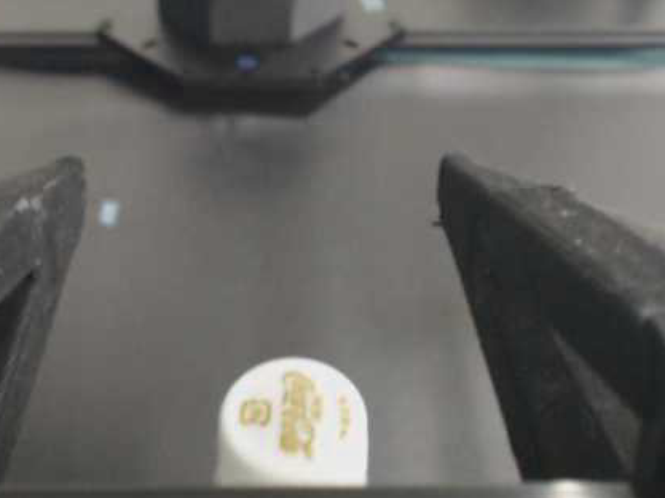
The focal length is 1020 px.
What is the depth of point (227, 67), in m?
0.576
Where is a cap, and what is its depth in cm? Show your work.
Location: (292, 418)
Opposite edges: (218, 420), (367, 423)
Size in the image = √((367 − 218)² + (423 − 420)²) = 149 px
Real size ≈ 2.6 cm
Distance = focal length × real size / size in the image = 1020 × 2.6 / 149 = 17.8 cm
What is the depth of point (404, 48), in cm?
62.4
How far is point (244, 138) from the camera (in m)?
0.557
